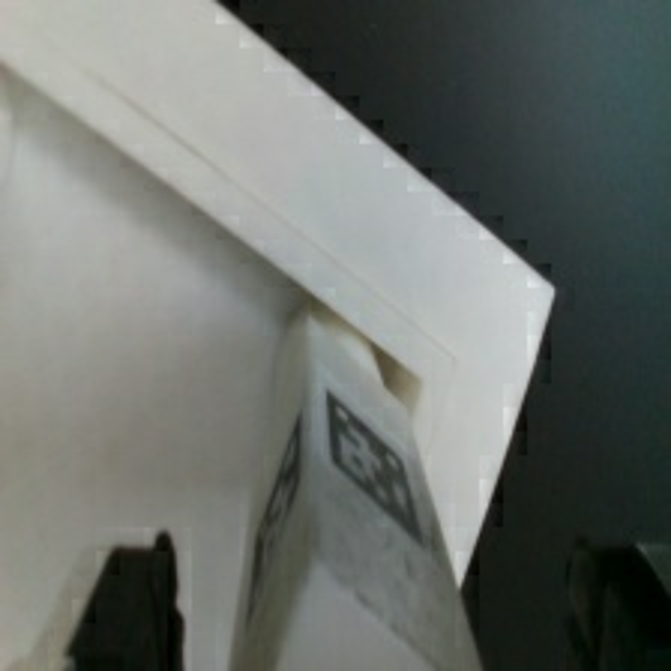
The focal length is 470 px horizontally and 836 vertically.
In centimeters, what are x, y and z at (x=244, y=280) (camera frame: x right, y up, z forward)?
(-2.9, 0.9, 14.4)

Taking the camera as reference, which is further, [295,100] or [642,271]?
[642,271]

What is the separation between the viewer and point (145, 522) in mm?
154

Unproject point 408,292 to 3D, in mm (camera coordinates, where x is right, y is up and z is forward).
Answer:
(18, 6, 121)

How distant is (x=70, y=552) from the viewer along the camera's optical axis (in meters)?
0.153

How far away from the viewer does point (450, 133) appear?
0.145 m

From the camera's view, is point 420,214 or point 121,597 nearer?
point 121,597

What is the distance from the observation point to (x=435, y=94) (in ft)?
0.468

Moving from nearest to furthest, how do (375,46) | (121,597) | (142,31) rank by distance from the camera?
(121,597)
(142,31)
(375,46)

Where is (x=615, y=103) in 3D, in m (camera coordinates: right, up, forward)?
(0.086, 0.040, 0.148)

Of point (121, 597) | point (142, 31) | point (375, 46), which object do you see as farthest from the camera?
point (375, 46)

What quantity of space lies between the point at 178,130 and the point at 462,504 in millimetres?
92

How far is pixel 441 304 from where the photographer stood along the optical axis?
4.82 inches

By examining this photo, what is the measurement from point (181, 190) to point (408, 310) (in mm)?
58

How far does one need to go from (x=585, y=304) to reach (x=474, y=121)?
0.172 ft

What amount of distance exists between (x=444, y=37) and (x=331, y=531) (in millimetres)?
102

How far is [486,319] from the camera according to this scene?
0.408ft

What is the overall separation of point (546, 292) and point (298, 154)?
0.224 feet

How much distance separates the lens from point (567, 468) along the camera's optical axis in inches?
6.57

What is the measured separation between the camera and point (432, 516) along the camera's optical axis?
0.095 m

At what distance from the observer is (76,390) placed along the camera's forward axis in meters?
0.145

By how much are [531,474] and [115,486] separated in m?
0.139
